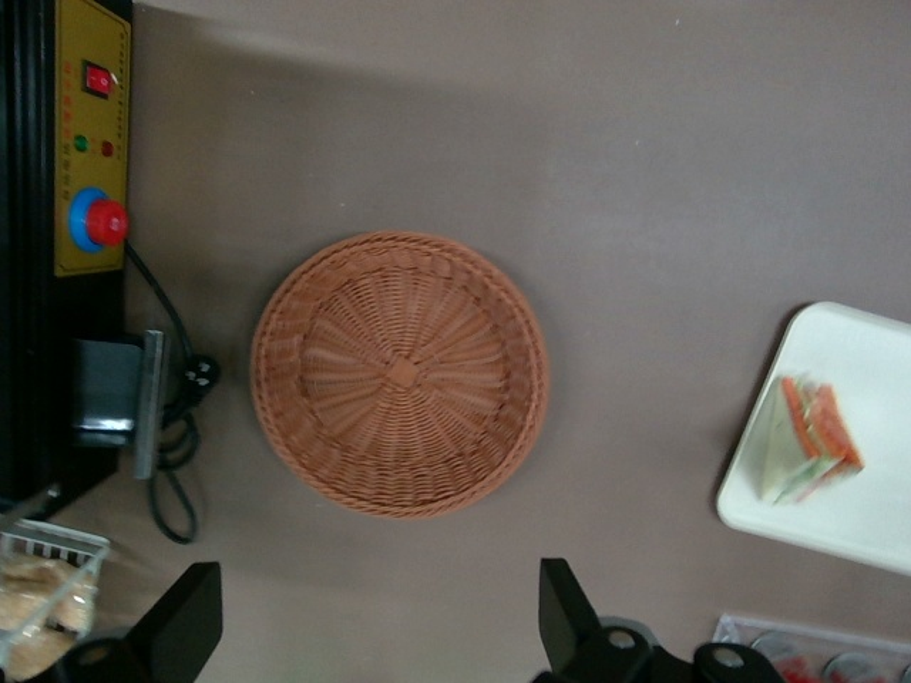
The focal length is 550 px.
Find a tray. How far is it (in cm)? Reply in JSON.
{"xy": [851, 349], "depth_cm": 58.1}
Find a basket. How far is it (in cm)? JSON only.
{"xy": [400, 359], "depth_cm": 57.1}
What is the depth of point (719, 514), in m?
0.625
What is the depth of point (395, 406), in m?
0.585
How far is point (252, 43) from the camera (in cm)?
52.4
